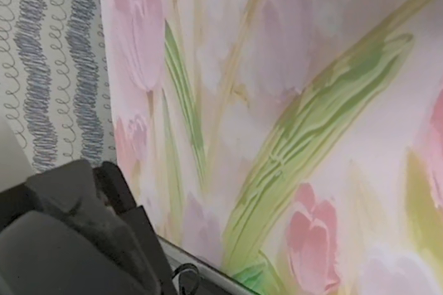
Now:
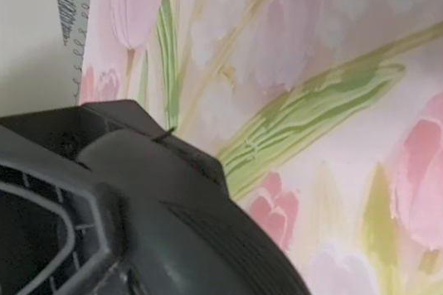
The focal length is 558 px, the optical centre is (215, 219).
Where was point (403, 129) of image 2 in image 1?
[427, 105]
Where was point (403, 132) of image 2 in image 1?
[427, 107]
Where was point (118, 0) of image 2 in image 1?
[128, 46]
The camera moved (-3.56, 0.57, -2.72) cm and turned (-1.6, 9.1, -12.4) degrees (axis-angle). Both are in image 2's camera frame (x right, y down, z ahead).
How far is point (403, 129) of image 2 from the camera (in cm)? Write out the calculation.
In image 1: (427, 105)
Lens distortion: small, but non-square pixels can throw off triangulation
Estimated depth ~ 29.9 cm
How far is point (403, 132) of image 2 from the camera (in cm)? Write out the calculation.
In image 1: (427, 107)
Lens distortion: small, but non-square pixels can throw off triangulation
Estimated depth ~ 29.9 cm
